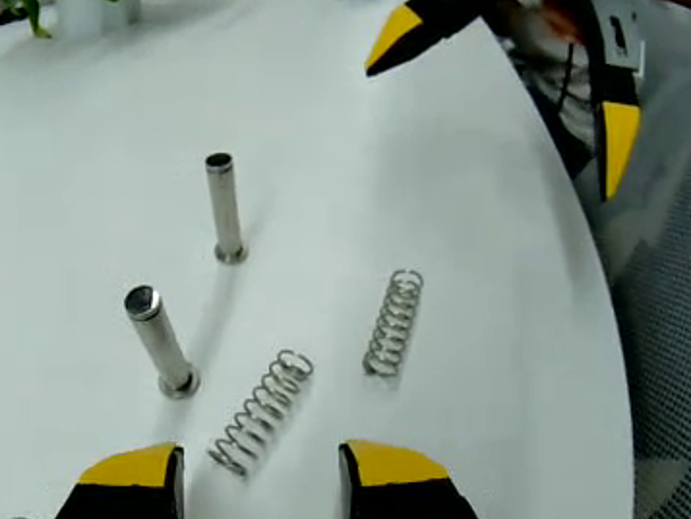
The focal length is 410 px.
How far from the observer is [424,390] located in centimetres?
16.8

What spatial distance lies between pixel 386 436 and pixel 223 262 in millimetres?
114

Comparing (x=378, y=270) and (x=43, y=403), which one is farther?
(x=378, y=270)

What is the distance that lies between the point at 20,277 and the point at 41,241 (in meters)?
0.029

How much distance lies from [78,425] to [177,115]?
9.77 inches

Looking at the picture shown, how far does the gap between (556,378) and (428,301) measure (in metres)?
0.078

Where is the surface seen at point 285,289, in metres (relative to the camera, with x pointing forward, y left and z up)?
(0.194, 0.028, -0.014)

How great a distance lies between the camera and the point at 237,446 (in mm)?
141

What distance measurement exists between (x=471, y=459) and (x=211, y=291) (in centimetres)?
14.0

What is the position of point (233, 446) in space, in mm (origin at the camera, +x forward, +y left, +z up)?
(141, 40, -72)

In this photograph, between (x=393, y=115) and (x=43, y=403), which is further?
(x=393, y=115)

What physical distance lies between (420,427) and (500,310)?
0.077m

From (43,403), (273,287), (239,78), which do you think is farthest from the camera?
(239,78)

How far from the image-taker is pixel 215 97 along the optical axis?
0.318 m

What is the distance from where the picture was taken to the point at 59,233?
198mm

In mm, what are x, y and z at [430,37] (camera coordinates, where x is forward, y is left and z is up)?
(217, -57, 129)

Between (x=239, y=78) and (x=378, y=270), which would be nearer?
(x=378, y=270)

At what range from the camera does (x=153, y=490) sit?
0.256ft

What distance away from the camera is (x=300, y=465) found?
140 mm

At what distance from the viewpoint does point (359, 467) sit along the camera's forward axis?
0.310ft

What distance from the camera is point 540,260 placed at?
23.0 cm

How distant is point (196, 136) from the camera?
275mm

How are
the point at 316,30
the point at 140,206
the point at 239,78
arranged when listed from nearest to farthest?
the point at 140,206 < the point at 239,78 < the point at 316,30
